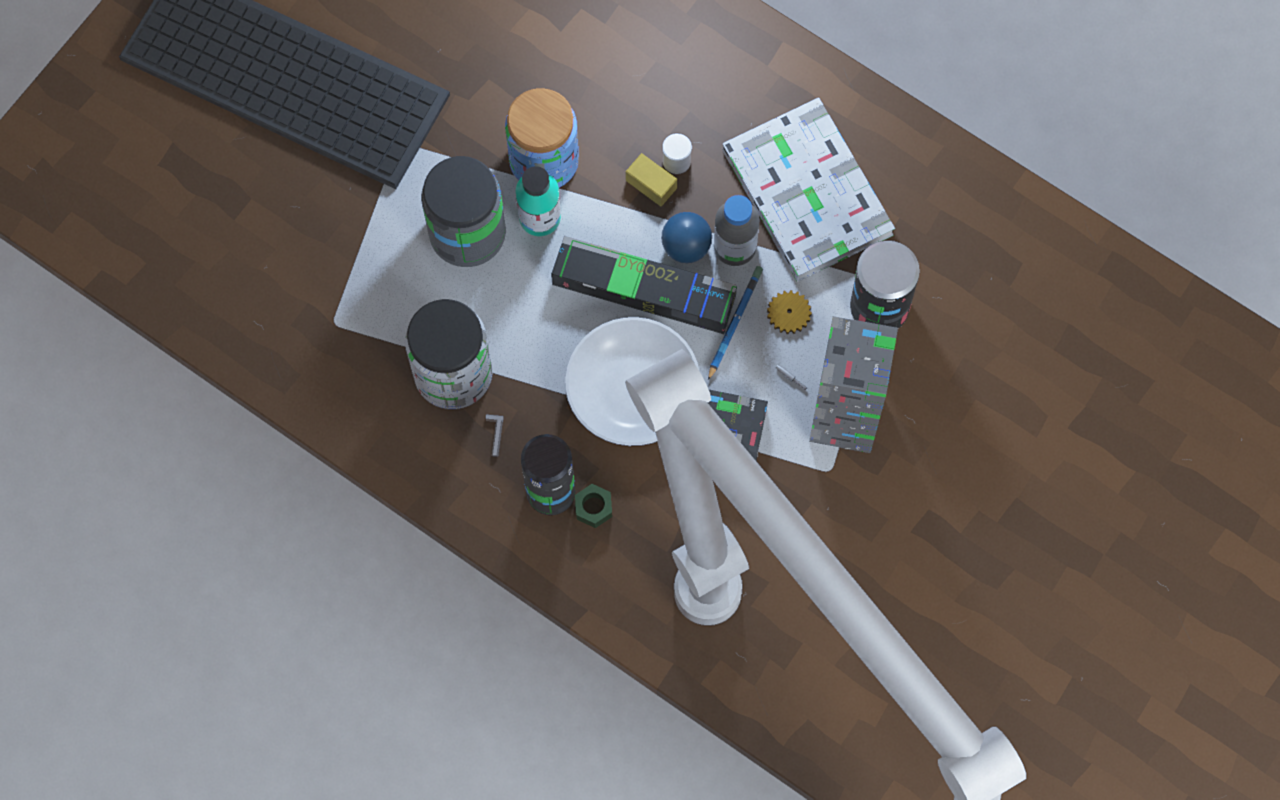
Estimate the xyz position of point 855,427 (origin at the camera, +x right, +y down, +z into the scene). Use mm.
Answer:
(228, 29, 2800)

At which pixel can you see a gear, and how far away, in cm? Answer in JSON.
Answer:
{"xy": [786, 318], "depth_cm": 291.6}

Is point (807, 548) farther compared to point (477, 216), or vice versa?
point (477, 216)

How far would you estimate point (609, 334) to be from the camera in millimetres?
2899

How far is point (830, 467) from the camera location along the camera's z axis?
2871 millimetres

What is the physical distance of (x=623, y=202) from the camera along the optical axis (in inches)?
116.86

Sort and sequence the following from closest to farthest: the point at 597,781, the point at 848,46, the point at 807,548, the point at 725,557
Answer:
the point at 807,548
the point at 725,557
the point at 597,781
the point at 848,46

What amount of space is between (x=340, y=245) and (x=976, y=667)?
84.2 cm

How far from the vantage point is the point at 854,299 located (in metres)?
2.875

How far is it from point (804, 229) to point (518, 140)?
1.098 feet

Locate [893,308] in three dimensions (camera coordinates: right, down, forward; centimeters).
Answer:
(27.2, -9.8, 283.6)

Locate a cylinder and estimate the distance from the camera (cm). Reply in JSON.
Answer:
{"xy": [676, 153], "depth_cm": 294.2}

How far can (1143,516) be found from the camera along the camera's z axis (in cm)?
285.3

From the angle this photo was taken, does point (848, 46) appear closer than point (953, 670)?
No

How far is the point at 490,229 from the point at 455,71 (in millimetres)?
249

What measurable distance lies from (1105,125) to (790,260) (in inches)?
40.01

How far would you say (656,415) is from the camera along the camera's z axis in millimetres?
2384

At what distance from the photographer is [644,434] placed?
286.8cm

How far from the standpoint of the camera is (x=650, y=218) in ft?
9.717
